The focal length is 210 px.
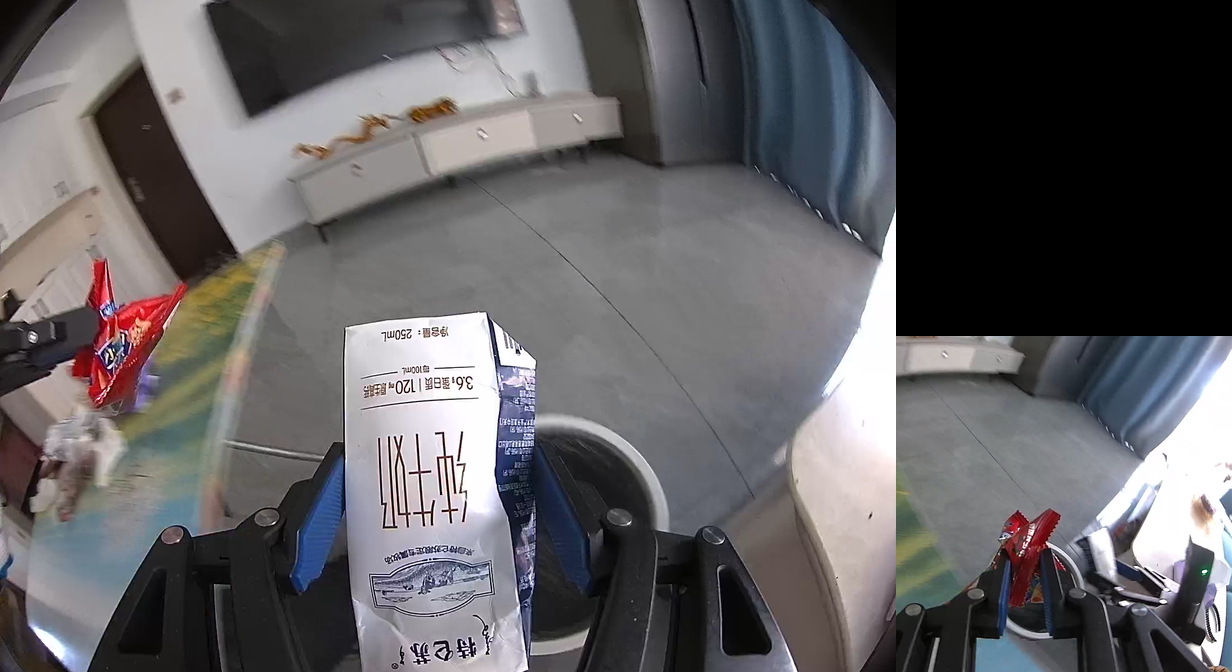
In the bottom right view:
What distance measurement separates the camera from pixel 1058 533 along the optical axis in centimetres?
94.7

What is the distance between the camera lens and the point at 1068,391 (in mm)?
2203

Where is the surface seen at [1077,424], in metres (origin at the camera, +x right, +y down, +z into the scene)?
(0.155, -0.779, 1.942)

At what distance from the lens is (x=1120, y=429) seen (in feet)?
7.326

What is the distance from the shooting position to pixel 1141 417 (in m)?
2.062

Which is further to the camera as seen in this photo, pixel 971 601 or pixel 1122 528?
pixel 1122 528

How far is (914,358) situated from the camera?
89.3 centimetres

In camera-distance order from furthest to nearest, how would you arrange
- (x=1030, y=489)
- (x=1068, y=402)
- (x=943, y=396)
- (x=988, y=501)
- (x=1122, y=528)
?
1. (x=1068, y=402)
2. (x=943, y=396)
3. (x=1030, y=489)
4. (x=1122, y=528)
5. (x=988, y=501)

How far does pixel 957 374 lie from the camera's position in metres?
1.494

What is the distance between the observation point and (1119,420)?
2207mm

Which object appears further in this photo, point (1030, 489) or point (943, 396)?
point (943, 396)

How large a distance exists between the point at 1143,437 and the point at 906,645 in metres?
2.484

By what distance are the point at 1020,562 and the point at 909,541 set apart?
0.150m

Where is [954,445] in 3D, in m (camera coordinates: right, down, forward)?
(-0.560, -0.309, 0.932)

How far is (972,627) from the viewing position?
0.058 meters

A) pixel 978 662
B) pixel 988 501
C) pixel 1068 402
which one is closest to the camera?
pixel 978 662

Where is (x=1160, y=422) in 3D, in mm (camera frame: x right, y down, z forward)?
(1101, -876, 1987)

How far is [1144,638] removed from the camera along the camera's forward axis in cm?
5.5

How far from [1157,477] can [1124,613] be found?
2.499 metres

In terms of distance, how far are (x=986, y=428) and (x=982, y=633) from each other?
1298 millimetres

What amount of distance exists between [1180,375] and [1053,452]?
1703 millimetres

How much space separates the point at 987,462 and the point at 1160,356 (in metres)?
2.116

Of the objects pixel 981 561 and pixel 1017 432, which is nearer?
pixel 981 561
